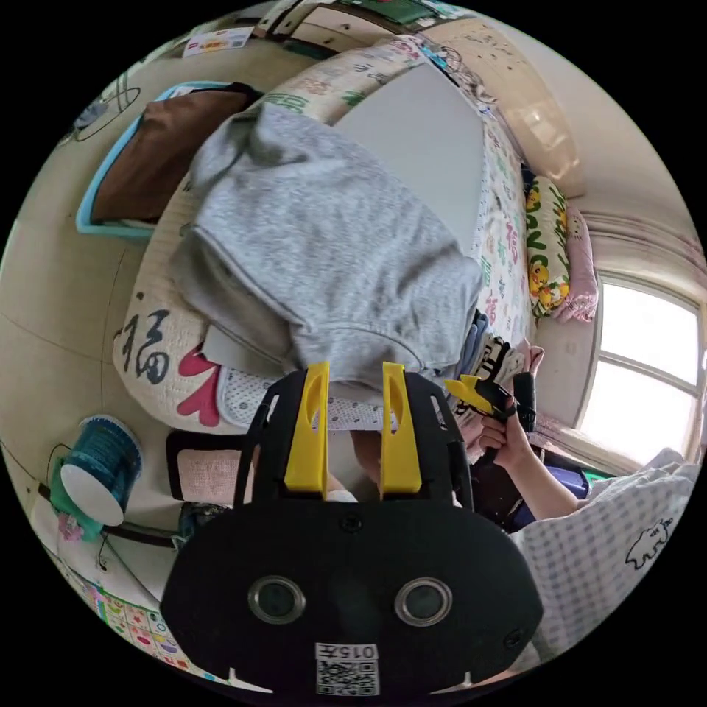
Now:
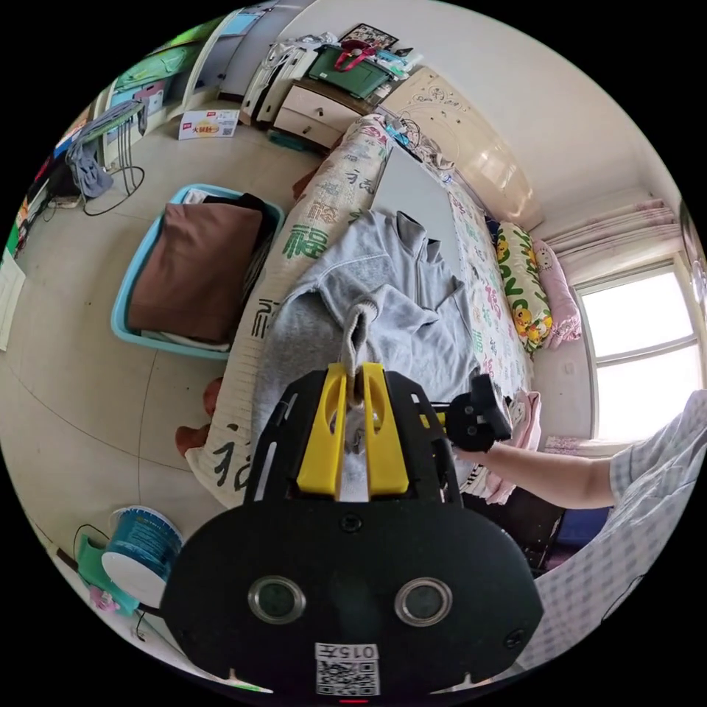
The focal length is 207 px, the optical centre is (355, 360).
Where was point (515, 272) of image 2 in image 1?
[542, 226]
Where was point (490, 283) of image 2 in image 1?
[512, 223]
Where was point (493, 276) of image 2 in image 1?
[517, 219]
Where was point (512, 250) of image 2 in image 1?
[543, 204]
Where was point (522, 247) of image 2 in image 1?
[555, 205]
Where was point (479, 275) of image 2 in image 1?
[502, 207]
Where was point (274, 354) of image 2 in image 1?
[196, 206]
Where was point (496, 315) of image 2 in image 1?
[511, 257]
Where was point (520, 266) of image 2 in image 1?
[548, 223]
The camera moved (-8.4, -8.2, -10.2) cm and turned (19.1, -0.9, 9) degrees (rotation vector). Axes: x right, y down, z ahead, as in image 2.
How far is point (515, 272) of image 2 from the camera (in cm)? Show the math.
Same point in image 1: (542, 226)
Lens distortion: too large to triangulate
Depth by eye ≈ 120.3 cm
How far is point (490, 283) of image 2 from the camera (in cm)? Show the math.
Same point in image 1: (512, 223)
Lens distortion: too large to triangulate
Depth by eye ≈ 101.6 cm
